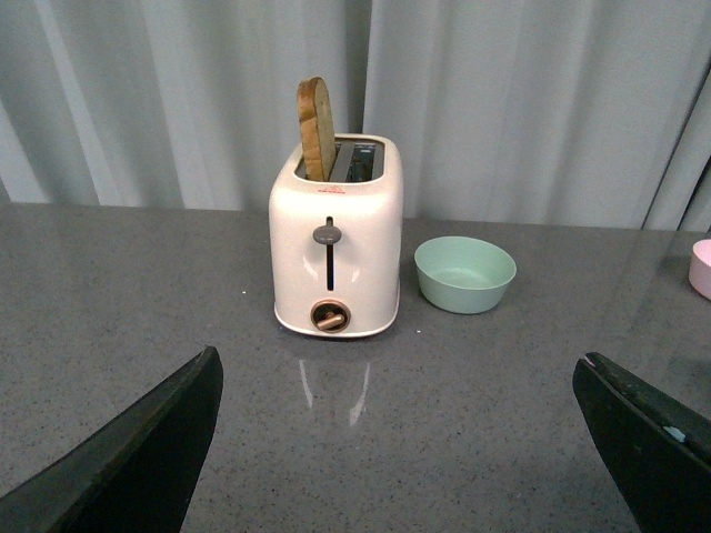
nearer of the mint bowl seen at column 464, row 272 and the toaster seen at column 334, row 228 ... the toaster
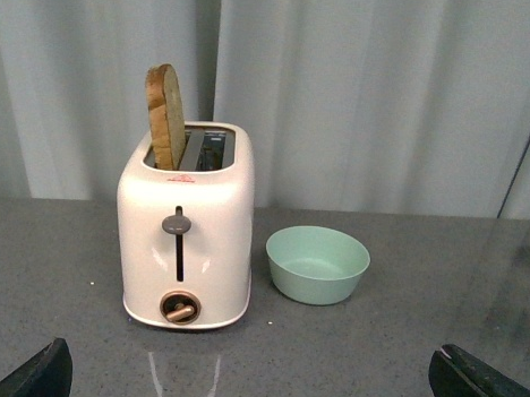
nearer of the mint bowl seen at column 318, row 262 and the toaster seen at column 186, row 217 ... the toaster
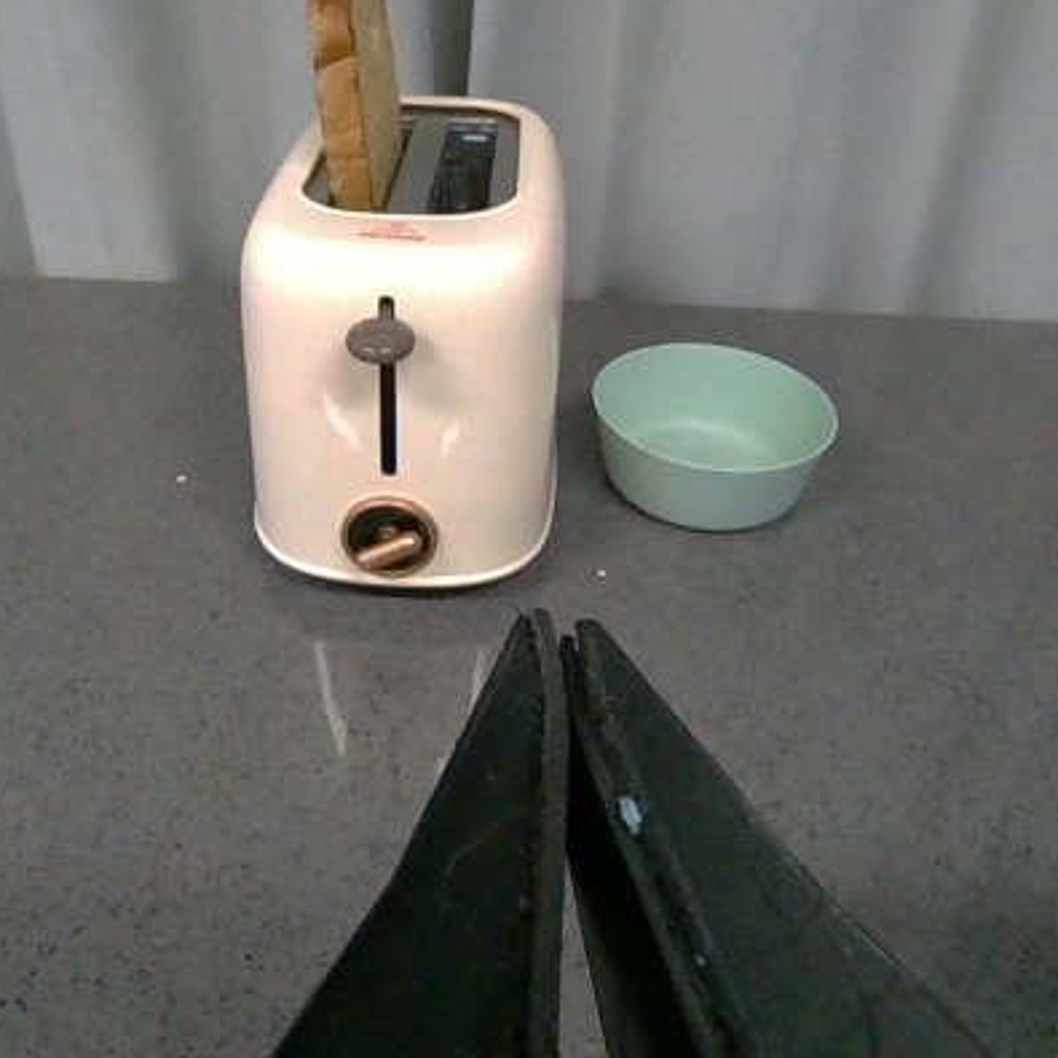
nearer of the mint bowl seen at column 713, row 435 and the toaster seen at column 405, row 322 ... the toaster
